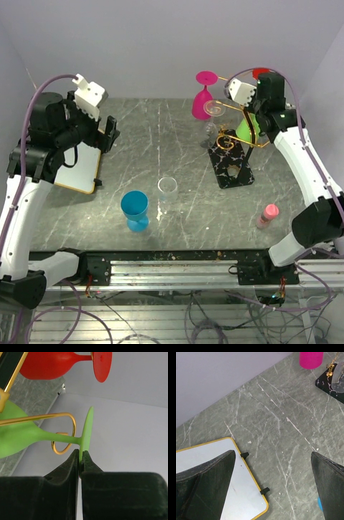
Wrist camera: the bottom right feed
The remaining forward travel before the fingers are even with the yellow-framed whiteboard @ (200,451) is 17.3 centimetres.
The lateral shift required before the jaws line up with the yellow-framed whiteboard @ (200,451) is 25.1 centimetres to the left.
